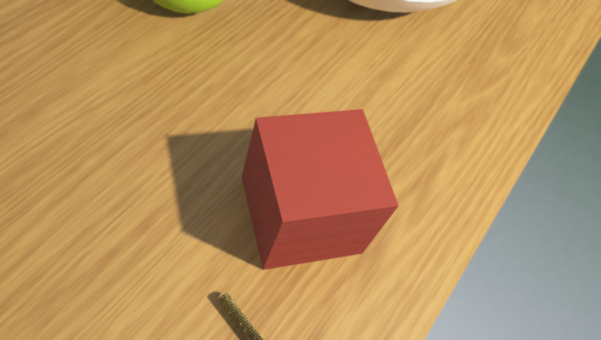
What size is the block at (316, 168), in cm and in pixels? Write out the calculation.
True size ≈ 7.3 cm
Endpoints: (307, 113), (331, 258)
Size in pixels = √((331 − 307)² + (258 − 113)²) = 147 px
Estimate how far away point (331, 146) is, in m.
0.257
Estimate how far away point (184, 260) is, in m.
0.270
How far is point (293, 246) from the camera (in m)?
0.258
